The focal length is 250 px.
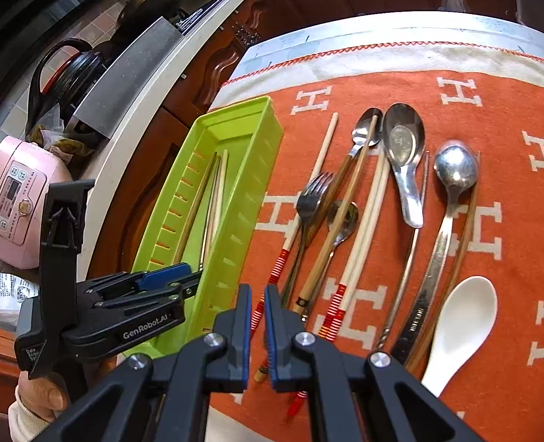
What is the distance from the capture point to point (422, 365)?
4.59 inches

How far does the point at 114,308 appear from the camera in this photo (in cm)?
12.9

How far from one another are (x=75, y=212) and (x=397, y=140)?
0.785 ft

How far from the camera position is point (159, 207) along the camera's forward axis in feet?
0.848

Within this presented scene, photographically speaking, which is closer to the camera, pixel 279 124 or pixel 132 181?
pixel 279 124

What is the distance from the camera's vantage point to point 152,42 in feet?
1.273

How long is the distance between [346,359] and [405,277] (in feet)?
0.325

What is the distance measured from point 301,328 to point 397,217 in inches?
4.89

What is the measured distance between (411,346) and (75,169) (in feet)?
2.034

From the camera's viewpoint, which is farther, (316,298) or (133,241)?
(133,241)

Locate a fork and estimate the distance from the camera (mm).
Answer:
(310, 198), 191 mm

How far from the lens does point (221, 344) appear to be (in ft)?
0.241

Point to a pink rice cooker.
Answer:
[15, 198]

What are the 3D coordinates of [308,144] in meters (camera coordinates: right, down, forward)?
(0.038, -0.078, 0.240)

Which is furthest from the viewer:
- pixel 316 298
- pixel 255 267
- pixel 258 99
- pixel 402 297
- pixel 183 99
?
pixel 183 99

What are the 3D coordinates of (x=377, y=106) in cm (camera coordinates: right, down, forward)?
(10.9, -11.7, 21.5)

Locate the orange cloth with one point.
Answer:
(516,256)

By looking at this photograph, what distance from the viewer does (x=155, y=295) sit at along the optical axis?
0.153 metres

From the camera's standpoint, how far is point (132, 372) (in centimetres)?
5.4

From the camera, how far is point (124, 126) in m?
0.330
